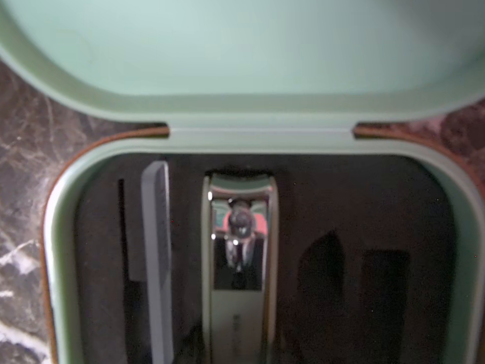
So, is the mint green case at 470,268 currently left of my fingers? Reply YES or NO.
NO.
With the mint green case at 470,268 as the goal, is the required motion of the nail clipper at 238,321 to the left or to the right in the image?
Right.
